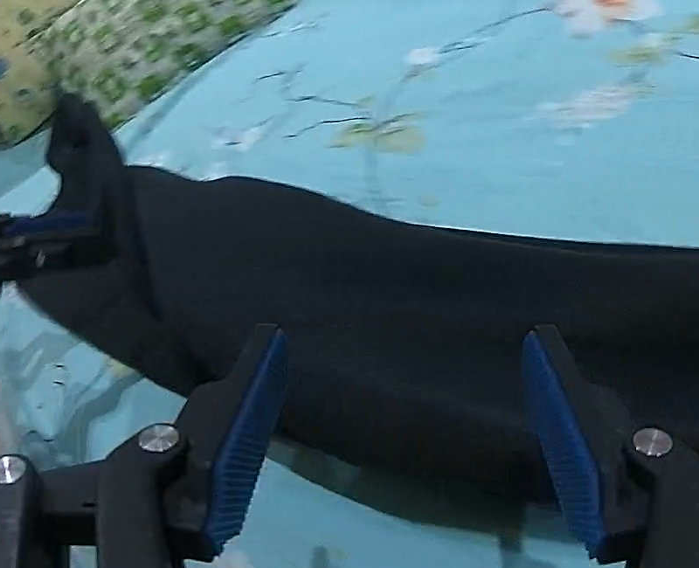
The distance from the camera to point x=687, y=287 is seventeen centimetres.
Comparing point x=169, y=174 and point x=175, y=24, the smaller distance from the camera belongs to point x=169, y=174.
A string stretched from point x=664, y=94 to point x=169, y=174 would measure thirty-nine centimetres.
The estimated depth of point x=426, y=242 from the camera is twenty-six centimetres.
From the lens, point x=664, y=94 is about twenty-nine centimetres away.
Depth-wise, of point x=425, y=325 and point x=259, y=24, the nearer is point x=425, y=325.
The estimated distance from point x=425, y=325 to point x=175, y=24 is fifty-nine centimetres.
